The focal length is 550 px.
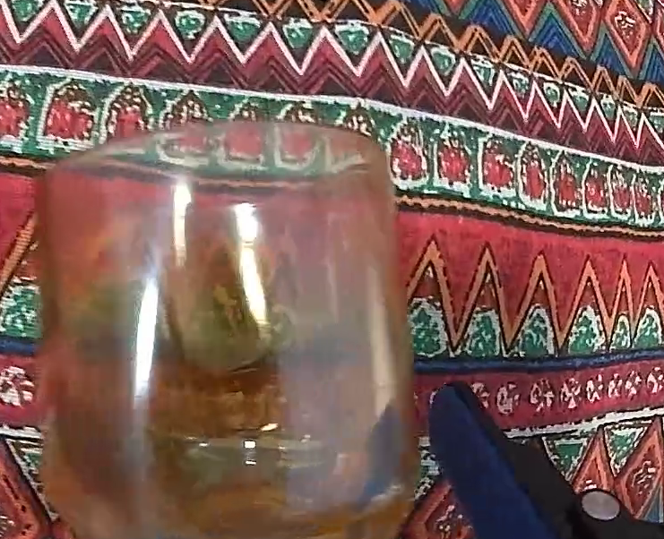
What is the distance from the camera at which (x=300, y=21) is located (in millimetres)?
165

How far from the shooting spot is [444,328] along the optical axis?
17.6 cm

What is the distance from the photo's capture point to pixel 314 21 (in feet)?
0.55

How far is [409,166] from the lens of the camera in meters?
0.17

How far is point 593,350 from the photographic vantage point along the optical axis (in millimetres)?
202

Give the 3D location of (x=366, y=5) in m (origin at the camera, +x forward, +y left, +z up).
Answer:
(0.175, -0.015, 0.089)

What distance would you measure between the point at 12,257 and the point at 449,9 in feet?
0.56

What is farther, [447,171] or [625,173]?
[625,173]

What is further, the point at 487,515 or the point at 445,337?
the point at 445,337

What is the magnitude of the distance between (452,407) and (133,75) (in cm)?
12.2

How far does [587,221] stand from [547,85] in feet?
0.18

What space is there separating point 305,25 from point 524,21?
0.330ft

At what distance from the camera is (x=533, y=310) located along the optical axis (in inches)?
7.49

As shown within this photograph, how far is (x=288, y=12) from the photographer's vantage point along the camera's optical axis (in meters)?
0.16

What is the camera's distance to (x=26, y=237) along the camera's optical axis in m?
0.13

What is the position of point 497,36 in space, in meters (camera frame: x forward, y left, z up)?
(0.196, -0.069, 0.088)

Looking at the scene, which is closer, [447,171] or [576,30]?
[447,171]
